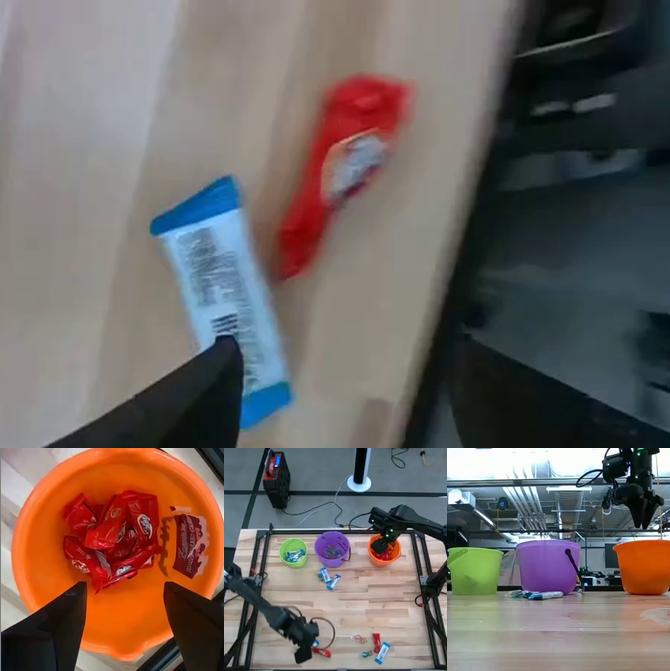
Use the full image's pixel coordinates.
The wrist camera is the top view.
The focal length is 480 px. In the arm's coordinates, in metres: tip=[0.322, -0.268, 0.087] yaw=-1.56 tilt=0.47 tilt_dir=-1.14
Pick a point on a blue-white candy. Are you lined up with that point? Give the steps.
Blue-white candy: at (220, 321)
Where the gripper would land: (239, 292)
Error right in the picture ≈ -0.007 m
Error up in the picture ≈ -0.011 m
Picture right, in the arm's axes = (cos(yaw), sin(yaw)) = (cos(-1.56), sin(-1.56)) = (0.011, -1.000)
Picture up, in the arm's axes = (-sin(yaw), cos(yaw)) = (1.000, 0.011)
Move = error right × picture right + error up × picture up = -0.007 × (0.011, -1.000) + (-0.011) × (1.000, 0.011) = (-0.011, 0.007) m
Goal = tip + move = (0.322, -0.268) + (-0.011, 0.007) = (0.311, -0.261) m
Length of the move = √((-0.011)² + 0.007²) = 0.013 m
Lined up (within 0.02 m)? 0.013 < 0.02, so yes
